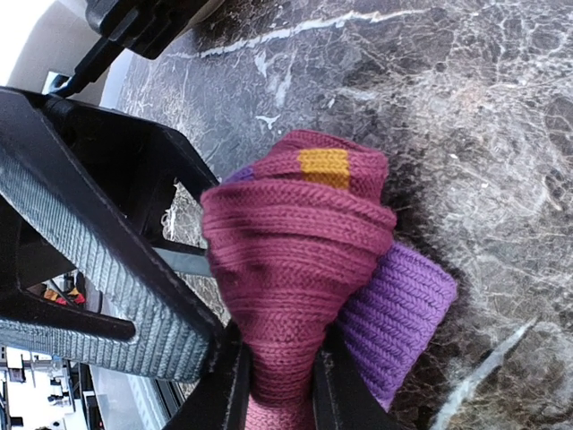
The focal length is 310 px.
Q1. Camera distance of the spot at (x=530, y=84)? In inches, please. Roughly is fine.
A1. 2 inches

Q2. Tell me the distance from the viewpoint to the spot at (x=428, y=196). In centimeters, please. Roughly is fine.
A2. 8 centimeters

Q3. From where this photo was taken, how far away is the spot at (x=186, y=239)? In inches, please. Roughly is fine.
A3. 7 inches

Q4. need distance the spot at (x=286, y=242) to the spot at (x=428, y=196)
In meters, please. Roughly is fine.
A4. 0.04 meters

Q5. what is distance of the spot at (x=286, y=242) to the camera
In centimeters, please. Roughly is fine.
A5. 6 centimeters

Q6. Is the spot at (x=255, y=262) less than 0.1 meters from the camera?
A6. yes

